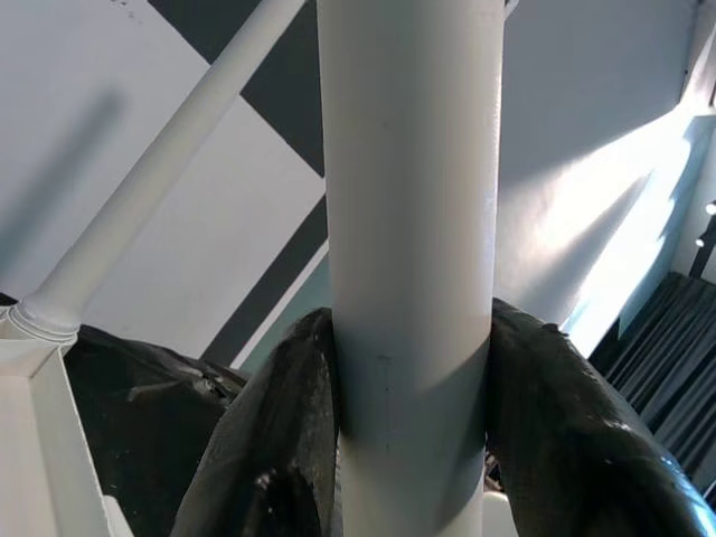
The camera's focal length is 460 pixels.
**Question:** I'm trying to tell which is farther from the camera, point column 455, row 455 or point column 142, row 205.
**Answer:** point column 142, row 205

**Question:** How much more depth does point column 490, row 360 have than point column 558, row 412? Report lengths in millimetres. Say it as you would aloud.
**Answer:** twenty-one millimetres

**Question:** Let me know the depth of point column 371, row 301. Report lengths in millimetres. Say it as you would aloud.
**Answer:** seventy-eight millimetres

**Question:** Distance from point column 490, row 360 to point column 558, row 412? Report lengths in millimetres. Say it as you would aloud.
**Answer:** twenty-two millimetres

